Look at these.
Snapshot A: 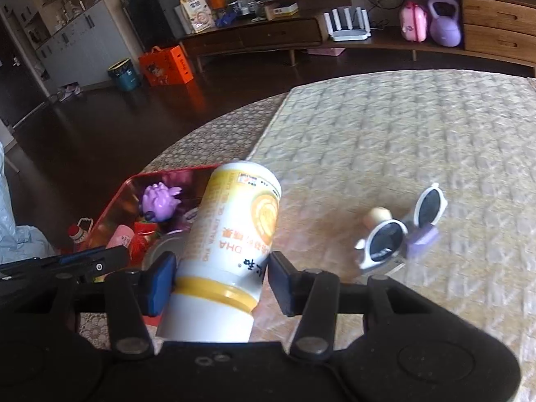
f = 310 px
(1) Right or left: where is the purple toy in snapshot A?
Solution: left
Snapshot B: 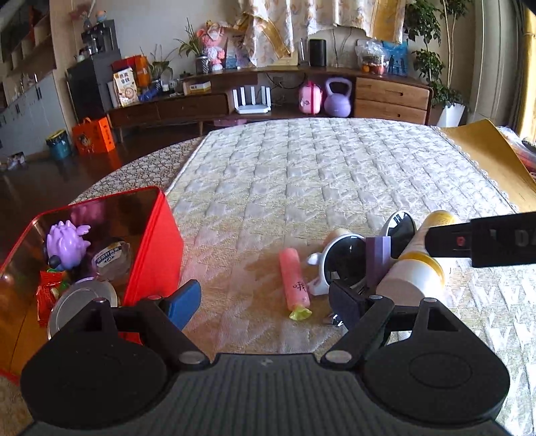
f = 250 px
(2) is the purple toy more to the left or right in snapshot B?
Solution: left
